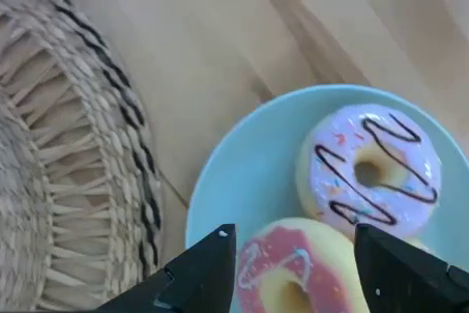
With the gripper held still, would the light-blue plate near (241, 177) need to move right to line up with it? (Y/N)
Y
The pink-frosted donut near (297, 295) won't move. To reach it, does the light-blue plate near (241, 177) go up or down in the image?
down
